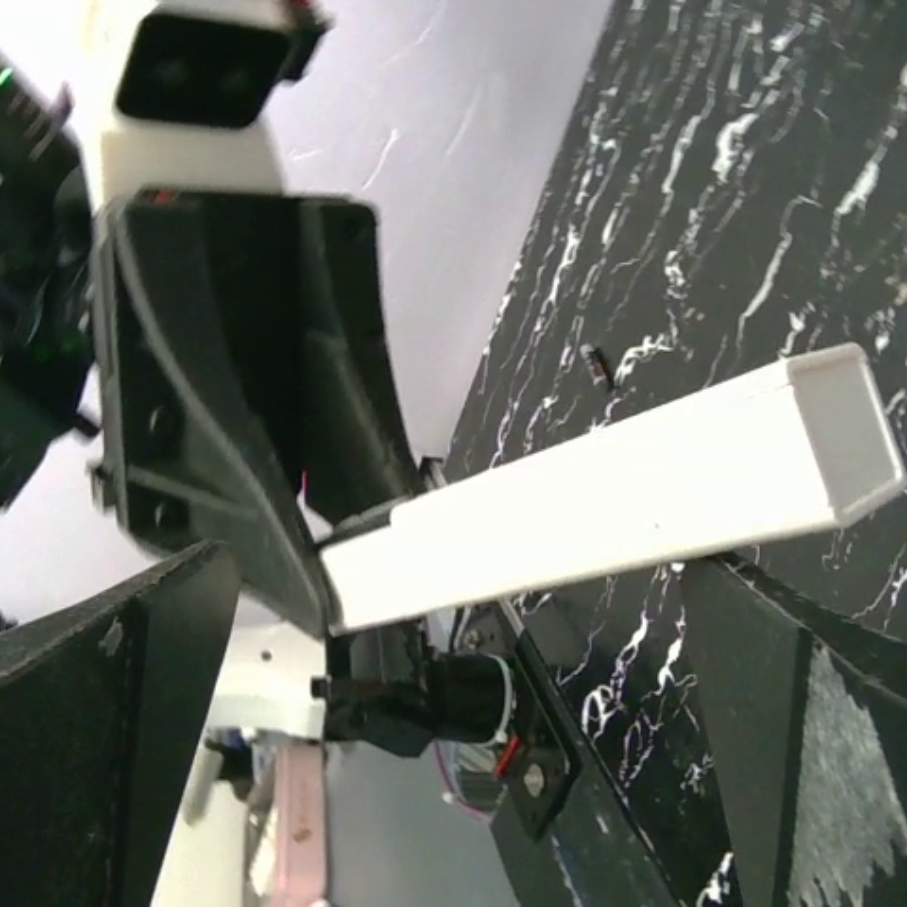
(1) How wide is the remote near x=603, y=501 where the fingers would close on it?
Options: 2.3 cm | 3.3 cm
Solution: 2.3 cm
